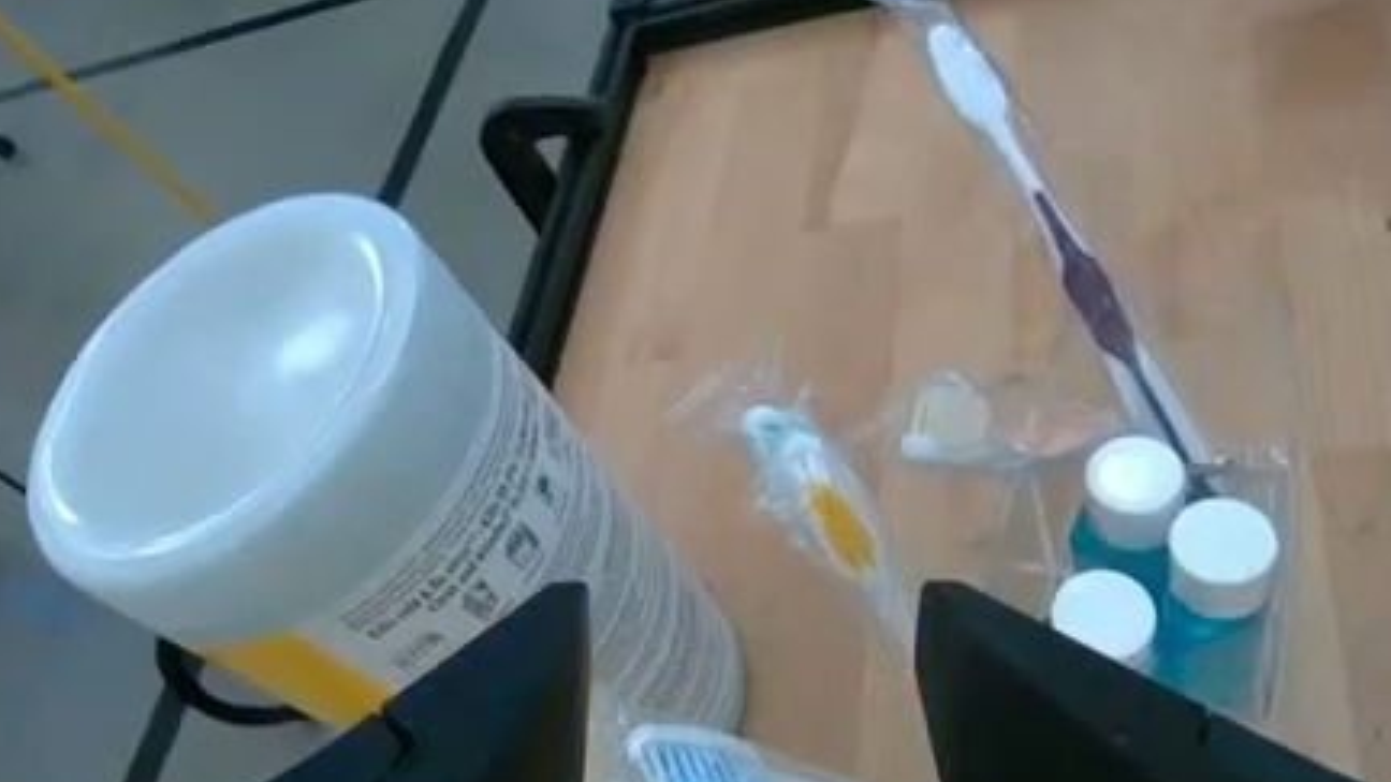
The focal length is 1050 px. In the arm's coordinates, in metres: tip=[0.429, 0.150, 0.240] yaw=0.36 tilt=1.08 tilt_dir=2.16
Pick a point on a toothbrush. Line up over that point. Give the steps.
Toothbrush: pixel (713, 777)
Spot straight below the gripper: below the picture
Offset right in the picture ≈ -0.034 m
Offset up in the picture ≈ 0.016 m
Picture right, in the arm's axes = (cos(yaw), sin(yaw)) = (cos(0.36), sin(0.36)) = (0.936, 0.352)
Picture up, in the arm's axes = (-sin(yaw), cos(yaw)) = (-0.352, 0.936)
Move = offset right × picture right + offset up × picture up = -0.034 × (0.936, 0.352) + 0.016 × (-0.352, 0.936) = (-0.037, 0.003) m
Target = tip + move = (0.429, 0.150) + (-0.037, 0.003) = (0.392, 0.153) m
Distance to move = √((-0.037)² + 0.003²) = 0.037 m
Lined up before moving (within 0.02 m)? 0.037 ≥ 0.02, so no
